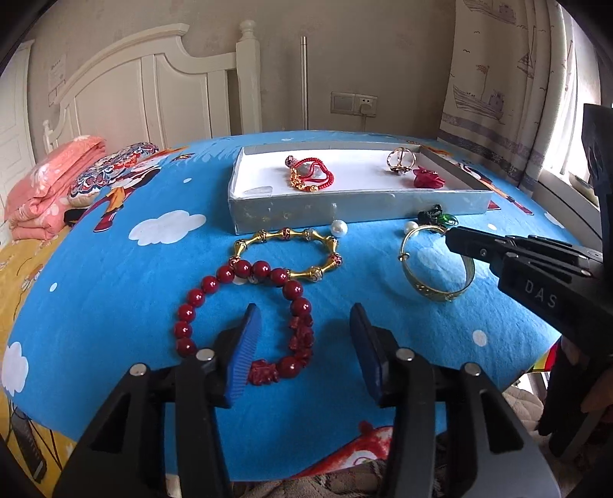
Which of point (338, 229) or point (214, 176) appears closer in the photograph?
point (338, 229)

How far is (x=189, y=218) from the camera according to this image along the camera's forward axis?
0.702 feet

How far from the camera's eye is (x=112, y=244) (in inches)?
7.21

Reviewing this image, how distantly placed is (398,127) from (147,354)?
3.252 feet

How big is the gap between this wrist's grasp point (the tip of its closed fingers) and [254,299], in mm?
33

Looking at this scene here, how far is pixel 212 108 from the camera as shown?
2.389ft

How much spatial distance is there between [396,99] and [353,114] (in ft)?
0.608

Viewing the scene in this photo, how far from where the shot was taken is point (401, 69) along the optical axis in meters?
0.637

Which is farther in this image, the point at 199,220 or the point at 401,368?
the point at 199,220

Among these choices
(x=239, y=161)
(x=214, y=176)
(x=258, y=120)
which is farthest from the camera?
(x=258, y=120)

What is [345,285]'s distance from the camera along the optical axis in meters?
0.150

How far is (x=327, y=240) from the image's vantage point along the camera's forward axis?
0.176m

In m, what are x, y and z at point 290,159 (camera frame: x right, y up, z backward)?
(-0.019, 0.117, -0.285)

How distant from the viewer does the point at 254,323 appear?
108mm

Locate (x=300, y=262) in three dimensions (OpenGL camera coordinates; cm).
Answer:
(-0.4, -0.7, -16.6)

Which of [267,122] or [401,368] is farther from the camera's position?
[267,122]

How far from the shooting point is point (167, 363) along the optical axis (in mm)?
103

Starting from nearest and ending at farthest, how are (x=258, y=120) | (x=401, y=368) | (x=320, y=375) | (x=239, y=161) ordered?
1. (x=401, y=368)
2. (x=320, y=375)
3. (x=239, y=161)
4. (x=258, y=120)

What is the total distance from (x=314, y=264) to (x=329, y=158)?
0.208m

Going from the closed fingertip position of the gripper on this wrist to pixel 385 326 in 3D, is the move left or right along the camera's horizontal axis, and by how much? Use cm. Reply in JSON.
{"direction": "right", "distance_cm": 4.6}

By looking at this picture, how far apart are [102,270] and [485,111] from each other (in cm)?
85.6

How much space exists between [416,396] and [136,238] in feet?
0.813

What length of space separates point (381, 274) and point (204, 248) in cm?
13.7

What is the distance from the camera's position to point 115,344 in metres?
0.105

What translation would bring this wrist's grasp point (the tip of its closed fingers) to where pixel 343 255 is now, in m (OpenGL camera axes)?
(0.028, 0.032, -0.042)

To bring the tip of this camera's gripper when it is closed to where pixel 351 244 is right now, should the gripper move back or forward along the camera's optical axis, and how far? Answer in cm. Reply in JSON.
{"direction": "forward", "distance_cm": 5.2}

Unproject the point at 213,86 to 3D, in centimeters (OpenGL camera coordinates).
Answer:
(-34.3, 61.6, -67.3)
